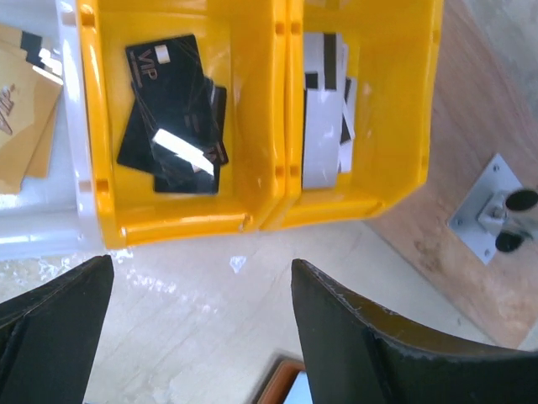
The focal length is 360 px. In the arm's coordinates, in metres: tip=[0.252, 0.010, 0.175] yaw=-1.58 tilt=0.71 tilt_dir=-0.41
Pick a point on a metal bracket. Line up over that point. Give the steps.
Metal bracket: pixel (472, 223)
Going straight down, the gripper lands at: (147, 199)
Gap right in the picture ≈ 0.374 m
Gap up in the picture ≈ -0.048 m
Picture right, in the arm's axes = (cos(yaw), sin(yaw)) = (cos(-1.58), sin(-1.58)) = (-0.009, -1.000)
Picture up, in the arm's axes = (-sin(yaw), cos(yaw)) = (1.000, -0.009)
Move = gap right * picture right + gap up * picture up = 0.374 * (-0.009, -1.000) + (-0.048) * (1.000, -0.009) = (-0.051, -0.374) m
New position = tip + move = (0.252, 0.010) + (-0.051, -0.374) = (0.201, -0.364) m
Length of the move = sqrt((-0.051)^2 + (-0.374)^2) = 0.377 m
Already lined up (within 0.02 m)? 0.377 >= 0.02, so no
